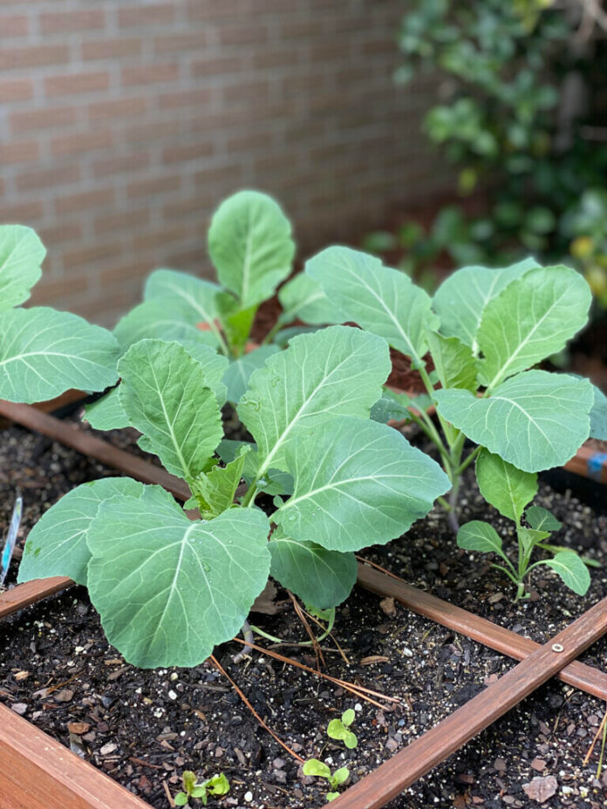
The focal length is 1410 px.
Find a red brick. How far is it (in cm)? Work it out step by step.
Location: (43, 118)
Edges: (10, 123), (75, 114)
Size in pixels = √((75 − 10)² + (123 − 114)²) = 66 px
Actual size ≈ 19.0 cm
Depth = focal length × actual size / size in pixels = 1410 × 19.0 / 66 = 405.9 cm
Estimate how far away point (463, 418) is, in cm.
194.5
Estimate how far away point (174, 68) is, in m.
4.490
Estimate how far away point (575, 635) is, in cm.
189.3
